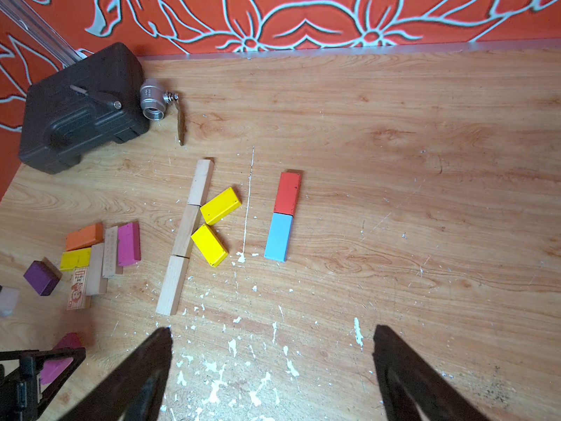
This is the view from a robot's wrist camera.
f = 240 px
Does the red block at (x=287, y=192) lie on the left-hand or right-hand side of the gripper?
right
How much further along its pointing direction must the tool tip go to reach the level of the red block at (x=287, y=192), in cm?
25.9 cm
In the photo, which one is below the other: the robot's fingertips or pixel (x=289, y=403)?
pixel (x=289, y=403)
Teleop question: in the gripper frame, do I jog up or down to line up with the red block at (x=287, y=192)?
down
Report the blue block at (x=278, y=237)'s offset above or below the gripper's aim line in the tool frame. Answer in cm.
down 9.7 cm
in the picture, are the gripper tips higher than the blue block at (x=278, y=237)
no
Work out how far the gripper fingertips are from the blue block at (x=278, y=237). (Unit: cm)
23.6 cm
